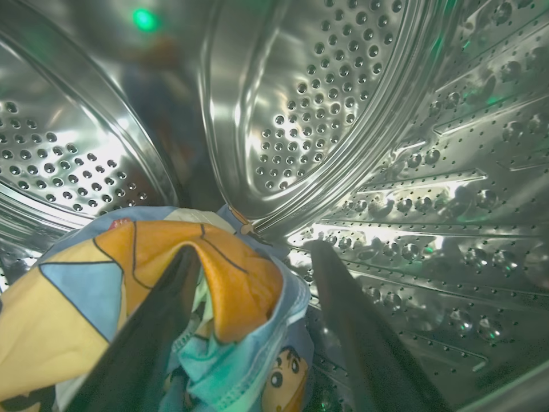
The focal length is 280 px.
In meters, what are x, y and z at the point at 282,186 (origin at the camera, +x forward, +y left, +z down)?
(0.334, -0.009, -0.023)

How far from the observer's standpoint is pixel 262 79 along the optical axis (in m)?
0.265

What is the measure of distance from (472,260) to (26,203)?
416 millimetres

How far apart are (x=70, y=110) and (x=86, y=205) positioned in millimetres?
109

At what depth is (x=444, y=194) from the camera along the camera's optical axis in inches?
9.05

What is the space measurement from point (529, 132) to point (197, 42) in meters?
0.251

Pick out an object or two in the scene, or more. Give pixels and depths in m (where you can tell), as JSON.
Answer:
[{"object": "clothes", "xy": [235, 280]}, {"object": "drum", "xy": [69, 143], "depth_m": 0.266}]

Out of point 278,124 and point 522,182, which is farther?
point 278,124

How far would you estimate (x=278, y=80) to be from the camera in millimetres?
269

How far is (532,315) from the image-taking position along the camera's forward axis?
0.159 meters

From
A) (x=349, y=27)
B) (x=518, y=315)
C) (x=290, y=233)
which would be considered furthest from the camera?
(x=290, y=233)

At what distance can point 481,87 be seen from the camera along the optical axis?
0.214 m

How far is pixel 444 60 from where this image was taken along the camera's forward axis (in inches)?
9.74

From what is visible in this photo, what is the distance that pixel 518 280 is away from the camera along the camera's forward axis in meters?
0.172

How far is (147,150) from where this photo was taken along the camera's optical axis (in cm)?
27.8

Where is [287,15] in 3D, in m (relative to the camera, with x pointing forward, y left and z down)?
(0.236, -0.011, -0.165)

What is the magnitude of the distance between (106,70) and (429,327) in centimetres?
32.6

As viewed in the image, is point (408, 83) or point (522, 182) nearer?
point (522, 182)
